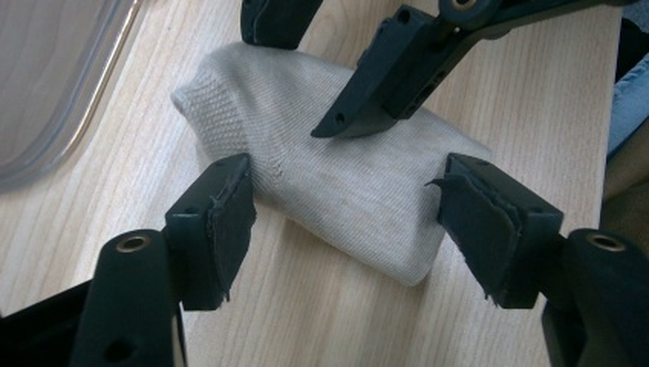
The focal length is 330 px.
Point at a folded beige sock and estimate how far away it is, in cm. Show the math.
Location: (345, 179)
Endpoints: (194, 78), (436, 209)
Span in the image = sqrt((436 - 194)^2 + (209 - 78)^2) = 275 px
Physical span ≈ 7.5 cm
Depth = focal length * physical span / span in the image = 330 * 7.5 / 275 = 9.0 cm
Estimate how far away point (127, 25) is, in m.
0.143
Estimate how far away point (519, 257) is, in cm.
6.9
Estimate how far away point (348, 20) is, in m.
0.139
